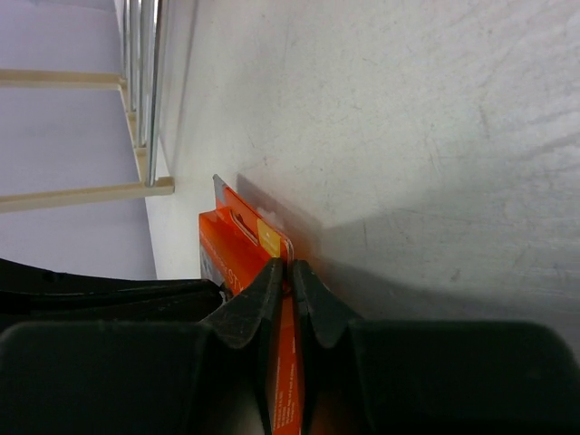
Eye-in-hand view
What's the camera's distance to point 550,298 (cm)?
Approx. 7.2cm.
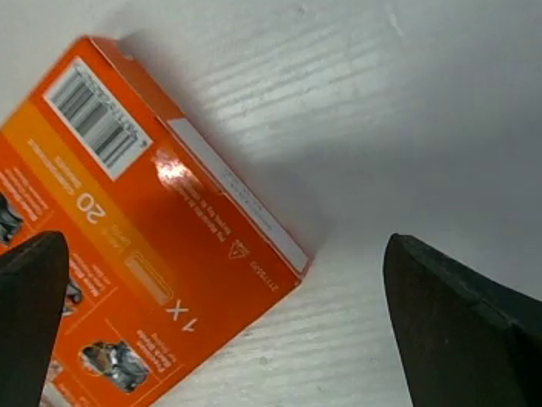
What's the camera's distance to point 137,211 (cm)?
Approx. 18.0cm.
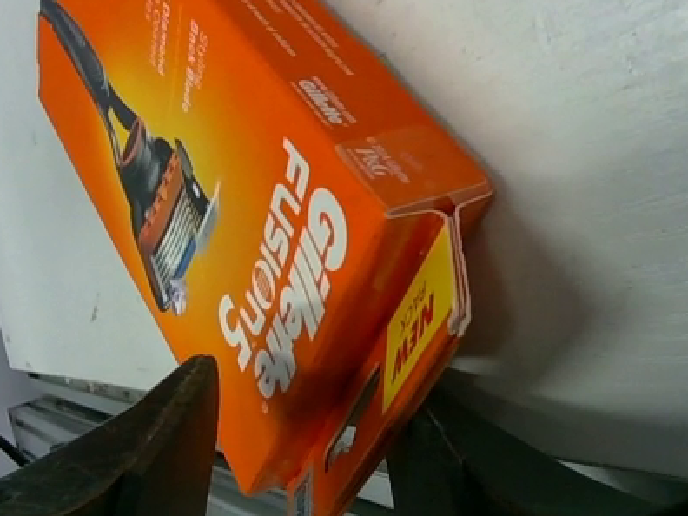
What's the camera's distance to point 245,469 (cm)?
Approx. 15.8cm.
